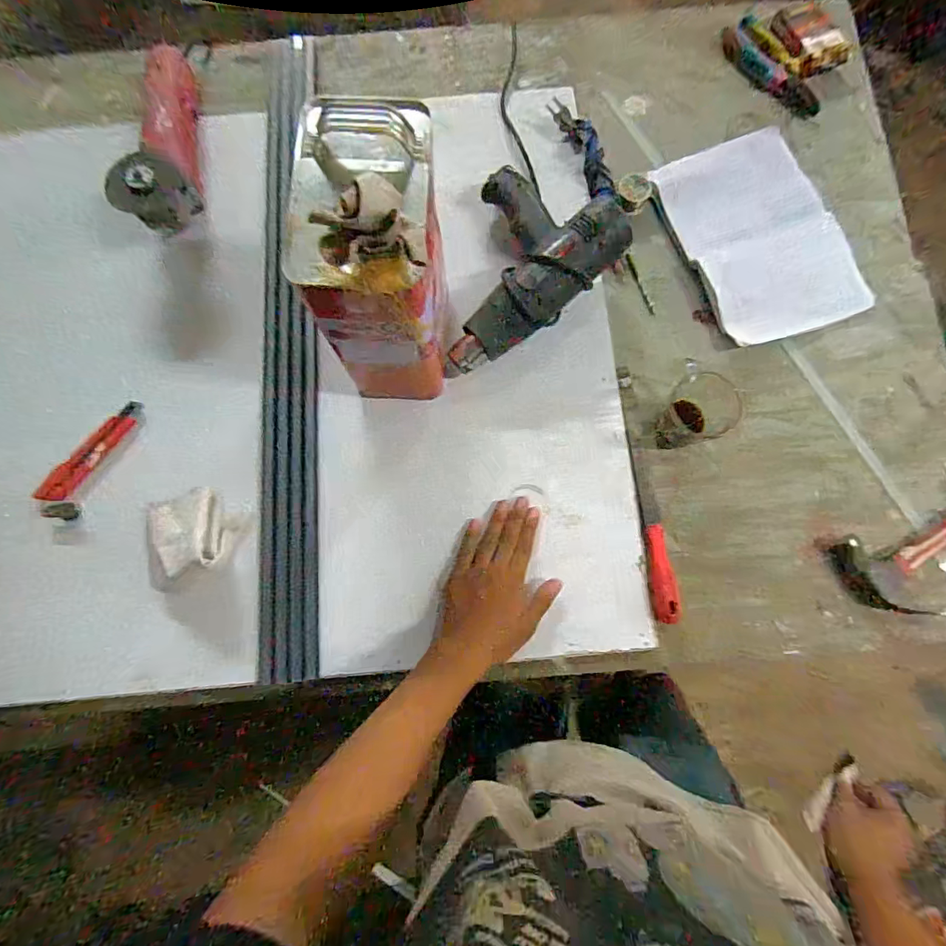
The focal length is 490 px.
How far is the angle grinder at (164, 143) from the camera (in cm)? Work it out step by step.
Opposite edges: (155, 45), (164, 235)
Actual size ≈ 23.9 cm
Size in pixels = √((164 - 155)² + (235 - 45)²) = 190 px
Distance from the camera = focal length × actual size / size in pixels = 490 × 23.9 / 190 = 61.6 cm
